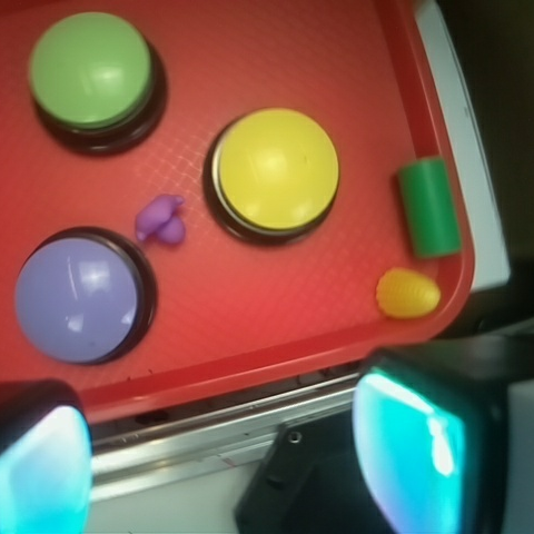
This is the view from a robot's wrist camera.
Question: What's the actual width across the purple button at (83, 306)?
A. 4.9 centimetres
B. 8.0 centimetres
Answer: B

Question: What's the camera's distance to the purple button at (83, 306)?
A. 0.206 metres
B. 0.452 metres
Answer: A

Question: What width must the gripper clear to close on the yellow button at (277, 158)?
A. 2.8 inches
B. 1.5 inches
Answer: A

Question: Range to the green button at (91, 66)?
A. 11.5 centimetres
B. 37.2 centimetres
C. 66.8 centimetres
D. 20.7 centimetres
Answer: D

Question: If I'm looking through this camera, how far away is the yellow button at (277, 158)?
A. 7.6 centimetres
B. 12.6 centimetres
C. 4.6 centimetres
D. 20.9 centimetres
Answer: D

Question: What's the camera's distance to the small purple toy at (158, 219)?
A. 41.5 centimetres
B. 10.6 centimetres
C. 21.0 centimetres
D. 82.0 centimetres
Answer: C

